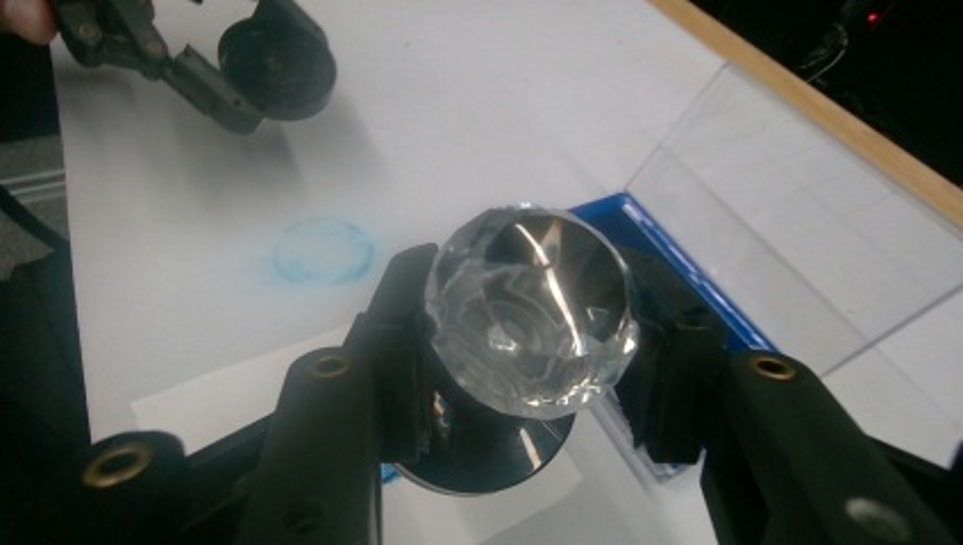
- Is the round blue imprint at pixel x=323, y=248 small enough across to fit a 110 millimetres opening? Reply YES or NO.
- YES
